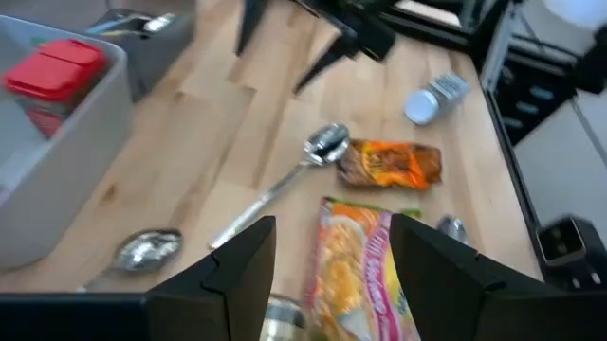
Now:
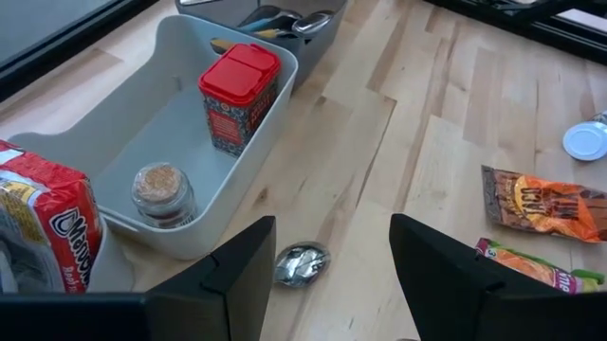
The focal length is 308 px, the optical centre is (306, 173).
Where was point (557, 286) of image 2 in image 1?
[380, 224]
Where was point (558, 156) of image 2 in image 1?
[402, 123]
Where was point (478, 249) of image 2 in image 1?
[321, 207]
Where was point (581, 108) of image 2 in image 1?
[421, 82]
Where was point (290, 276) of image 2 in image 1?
[138, 261]
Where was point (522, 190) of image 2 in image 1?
[367, 154]
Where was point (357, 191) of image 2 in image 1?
[213, 175]
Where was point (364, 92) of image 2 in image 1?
[224, 84]
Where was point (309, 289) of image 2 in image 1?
[161, 270]
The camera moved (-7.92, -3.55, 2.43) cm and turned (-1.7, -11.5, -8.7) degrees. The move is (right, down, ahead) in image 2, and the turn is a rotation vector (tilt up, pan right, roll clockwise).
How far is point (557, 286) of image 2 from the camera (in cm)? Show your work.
Match in image 1: (380, 224)
Lens distortion: small
With the camera's turn undone = (380, 224) rotated by (1.7, 11.5, 8.7) degrees = (440, 234)
Shift in x = 440 - 557 = -117 px
Pixels from centre = 440 - 306 = 134 px
Depth = (focal length * move right - pixels from centre * move ahead) / shift = (308 * (-7.92) - 134 * 2.43) / (-117) = (-2439.36 - 325.62) / (-117) = -2764.98 / (-117) = 23.6 cm
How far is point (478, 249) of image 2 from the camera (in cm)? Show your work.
Match in image 1: (321, 207)
Lens distortion: small
With the camera's turn undone = (321, 207) rotated by (1.7, 11.5, 8.7) degrees = (379, 205)
Shift in x = 379 - 478 = -99 px
Pixels from centre = 379 - 306 = 73 px
Depth = (focal length * move right - pixels from centre * move ahead) / shift = (308 * (-7.92) - 73 * 2.43) / (-99) = (-2439.36 - 177.39) / (-99) = -2616.75 / (-99) = 26.4 cm
